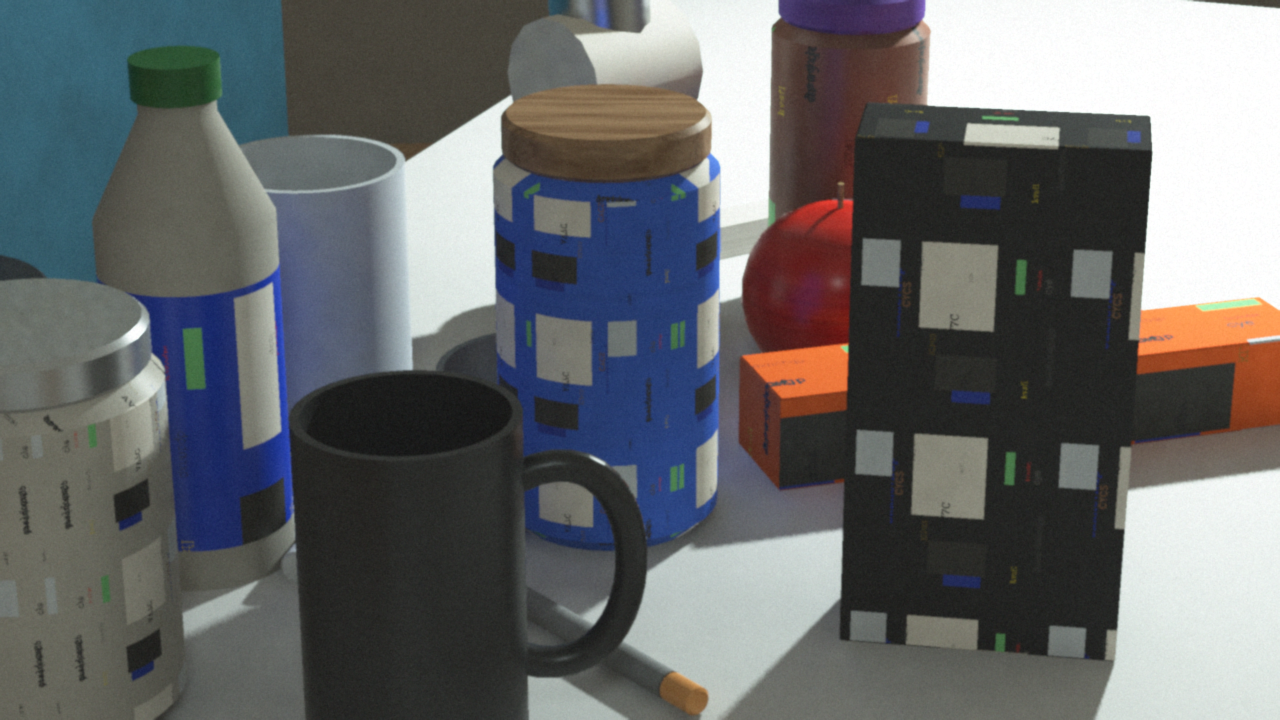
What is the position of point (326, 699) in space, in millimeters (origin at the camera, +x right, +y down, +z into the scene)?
(-92, 100, 756)

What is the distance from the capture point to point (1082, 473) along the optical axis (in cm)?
81.3

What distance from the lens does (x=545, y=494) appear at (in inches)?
35.63

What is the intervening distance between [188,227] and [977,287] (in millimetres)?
255

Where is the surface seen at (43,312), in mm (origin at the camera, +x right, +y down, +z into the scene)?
(-178, -14, 771)

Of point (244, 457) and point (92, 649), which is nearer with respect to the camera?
point (92, 649)

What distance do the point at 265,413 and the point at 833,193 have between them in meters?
0.32

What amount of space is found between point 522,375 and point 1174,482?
25.5cm

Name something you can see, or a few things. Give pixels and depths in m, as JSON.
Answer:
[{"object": "mug", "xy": [434, 549], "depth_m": 0.729}, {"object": "bottle", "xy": [205, 314], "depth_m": 0.848}]

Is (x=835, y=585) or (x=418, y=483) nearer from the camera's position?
(x=418, y=483)

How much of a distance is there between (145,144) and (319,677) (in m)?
0.20

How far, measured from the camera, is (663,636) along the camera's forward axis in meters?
0.85

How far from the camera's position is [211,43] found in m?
1.83

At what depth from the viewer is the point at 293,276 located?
94.3 centimetres

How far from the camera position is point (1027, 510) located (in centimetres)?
82.1

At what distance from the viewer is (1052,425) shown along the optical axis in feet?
2.65

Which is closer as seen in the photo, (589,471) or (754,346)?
(589,471)

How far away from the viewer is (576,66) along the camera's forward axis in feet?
3.48
